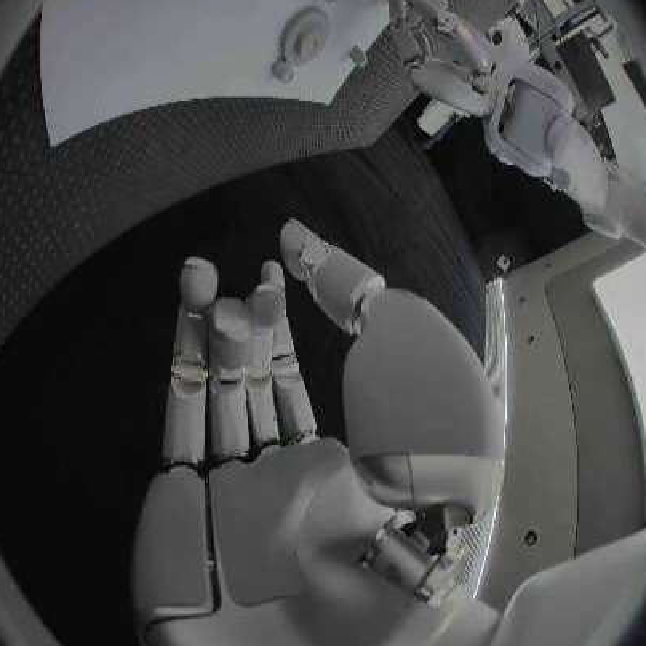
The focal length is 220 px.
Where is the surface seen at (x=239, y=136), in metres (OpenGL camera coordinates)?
(-0.116, 0.207, -0.241)

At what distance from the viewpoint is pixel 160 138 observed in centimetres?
14.6

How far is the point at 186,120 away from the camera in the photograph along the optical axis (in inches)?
6.08

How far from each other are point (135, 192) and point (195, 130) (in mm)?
90

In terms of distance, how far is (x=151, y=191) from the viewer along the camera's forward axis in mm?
188

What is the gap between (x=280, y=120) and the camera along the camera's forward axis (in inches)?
10.75

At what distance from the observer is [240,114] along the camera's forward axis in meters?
0.206

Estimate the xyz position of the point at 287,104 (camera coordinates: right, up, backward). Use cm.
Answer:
(-5.2, 25.7, -24.9)

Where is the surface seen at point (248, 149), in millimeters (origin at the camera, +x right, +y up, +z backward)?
(-116, 218, -282)

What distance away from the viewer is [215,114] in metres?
0.177

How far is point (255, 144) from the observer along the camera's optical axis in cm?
28.3

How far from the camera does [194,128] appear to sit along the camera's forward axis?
0.171 m

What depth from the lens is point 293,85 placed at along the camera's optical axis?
0.217m
